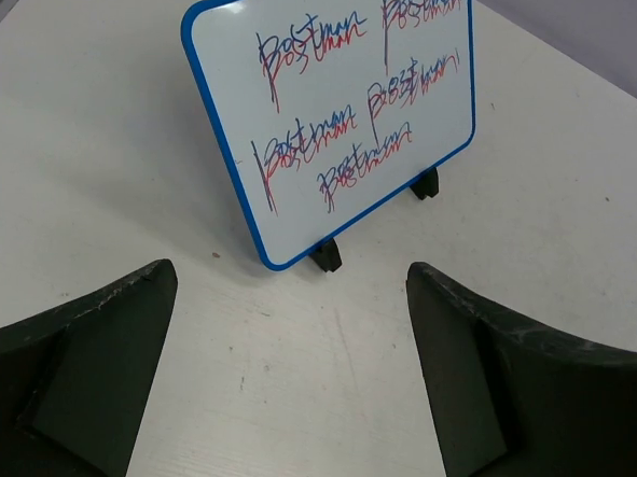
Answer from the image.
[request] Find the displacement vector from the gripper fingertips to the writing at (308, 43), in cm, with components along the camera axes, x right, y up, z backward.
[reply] 0.8, 14.9, -16.1
